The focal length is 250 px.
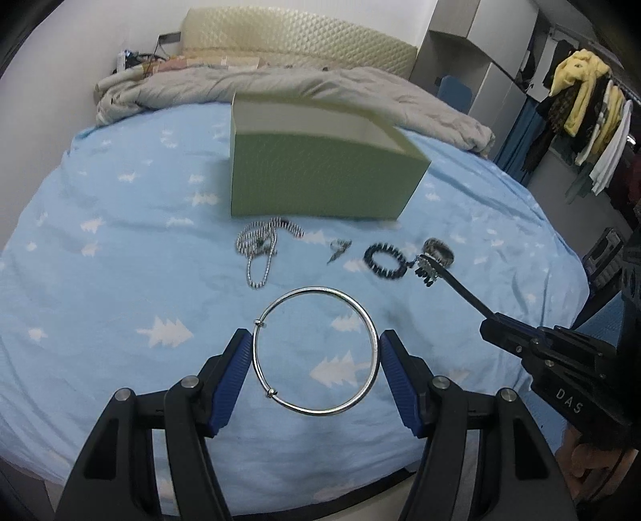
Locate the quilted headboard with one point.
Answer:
(301,44)

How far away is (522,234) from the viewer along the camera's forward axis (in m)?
0.479

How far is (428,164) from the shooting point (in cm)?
27.6

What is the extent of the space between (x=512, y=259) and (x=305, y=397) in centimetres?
45.6

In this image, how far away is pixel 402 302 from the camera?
248 millimetres

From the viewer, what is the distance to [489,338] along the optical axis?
14.6 centimetres

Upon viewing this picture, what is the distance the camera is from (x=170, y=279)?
0.207 metres

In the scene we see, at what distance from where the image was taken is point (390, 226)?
33.8 centimetres

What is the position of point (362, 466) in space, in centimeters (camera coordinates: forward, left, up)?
(15.1, -3.8, -15.9)

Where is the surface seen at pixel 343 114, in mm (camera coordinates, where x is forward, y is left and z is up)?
(363, -48, 266)

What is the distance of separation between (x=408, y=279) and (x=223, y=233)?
0.709 feet

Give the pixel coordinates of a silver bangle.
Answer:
[316, 349]

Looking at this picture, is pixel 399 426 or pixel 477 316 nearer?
pixel 399 426

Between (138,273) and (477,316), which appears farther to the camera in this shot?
(477,316)

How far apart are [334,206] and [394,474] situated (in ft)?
1.012

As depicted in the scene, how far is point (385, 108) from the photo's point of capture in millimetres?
702

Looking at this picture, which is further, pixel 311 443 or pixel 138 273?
pixel 138 273

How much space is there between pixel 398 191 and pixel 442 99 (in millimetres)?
1739

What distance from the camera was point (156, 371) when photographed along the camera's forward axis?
151 millimetres
